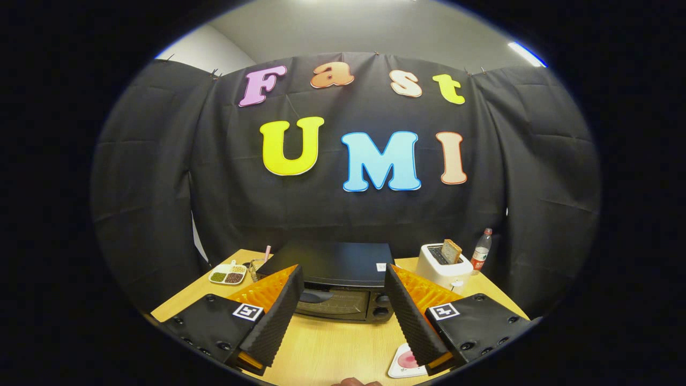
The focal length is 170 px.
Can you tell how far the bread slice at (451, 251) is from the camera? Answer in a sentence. The z-distance from the camera to the bread slice at (451, 251) is 42cm.
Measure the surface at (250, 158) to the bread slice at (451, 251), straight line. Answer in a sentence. The real-world distance between the surface at (250, 158) and the bread slice at (451, 251) is approximately 93cm.
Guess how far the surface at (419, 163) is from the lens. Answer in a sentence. The depth of the surface at (419, 163) is 72cm.
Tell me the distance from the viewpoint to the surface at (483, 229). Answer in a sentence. The surface at (483, 229) appears at a camera distance of 71cm.
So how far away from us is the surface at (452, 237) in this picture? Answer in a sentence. The surface at (452, 237) is at a depth of 75cm.
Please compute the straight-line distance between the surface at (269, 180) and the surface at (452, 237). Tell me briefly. Straight-line distance, the surface at (269, 180) to the surface at (452, 237): 96cm.
